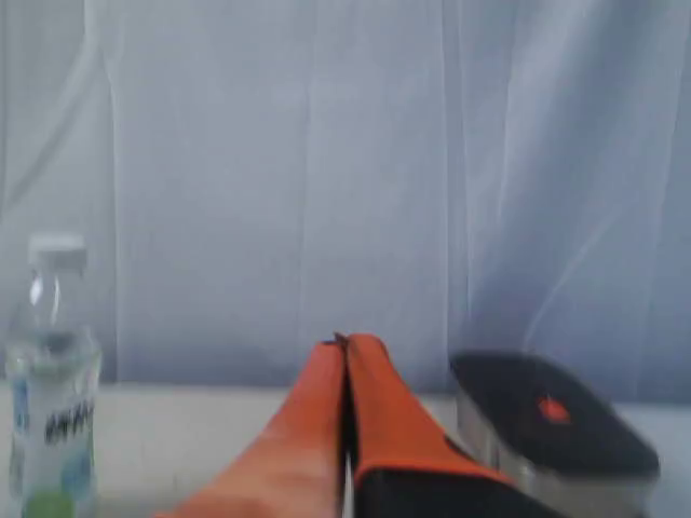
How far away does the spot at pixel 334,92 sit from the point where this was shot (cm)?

69.3 cm from the camera.

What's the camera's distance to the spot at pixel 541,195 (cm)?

About 74.9 cm from the camera.

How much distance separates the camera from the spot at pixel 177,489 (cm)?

Approximately 50.2 cm.

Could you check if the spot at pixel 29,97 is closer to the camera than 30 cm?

No.

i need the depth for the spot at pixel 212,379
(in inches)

I'd say 29.9 in.

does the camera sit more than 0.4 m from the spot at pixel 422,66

Yes.

